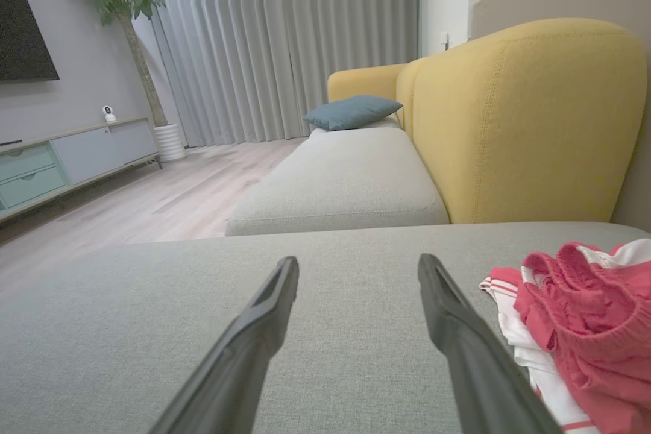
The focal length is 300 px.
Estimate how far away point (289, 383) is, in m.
0.26
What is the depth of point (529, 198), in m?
0.58
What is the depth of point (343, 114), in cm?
167.4
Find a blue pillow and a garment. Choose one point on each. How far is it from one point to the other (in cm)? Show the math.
Blue pillow: pixel (349, 113), depth ≈ 167.7 cm
Garment: pixel (628, 311), depth ≈ 19.4 cm
Difference in the image plane ≈ 79.9 cm
Depth difference = 167.7 - 19.4 = 148.3 cm
Distance = √(difference in the image plane² + depth difference²) = √(79.9² + 148.3²) = 168.5 cm
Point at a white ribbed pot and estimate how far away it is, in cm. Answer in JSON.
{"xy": [167, 133], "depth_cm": 307.7}
